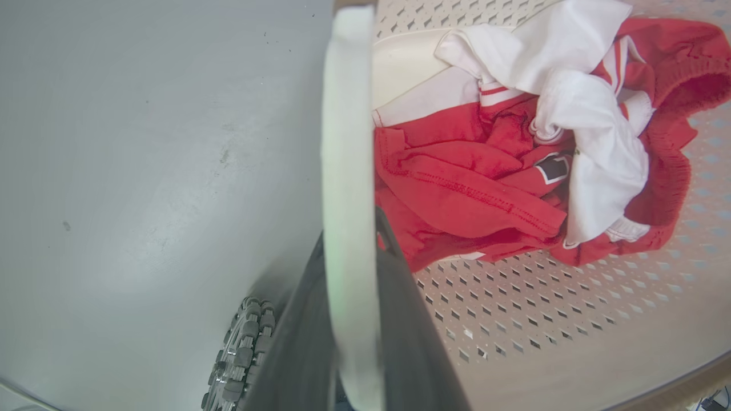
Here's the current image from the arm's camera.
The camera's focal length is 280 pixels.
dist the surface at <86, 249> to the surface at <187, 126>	24.4 cm
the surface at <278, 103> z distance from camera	41.7 cm
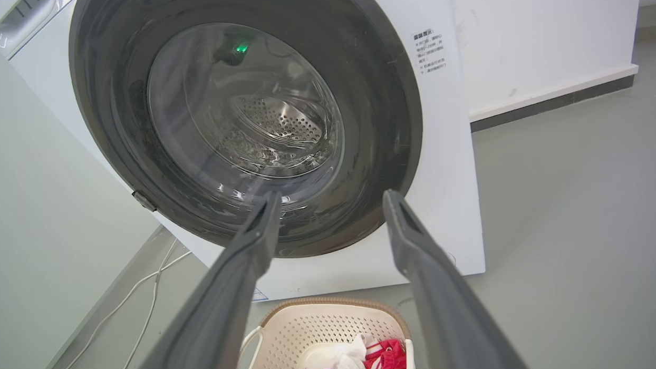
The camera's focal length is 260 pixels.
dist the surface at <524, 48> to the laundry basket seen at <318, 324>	99.3 cm
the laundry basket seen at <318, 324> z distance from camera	56.1 cm
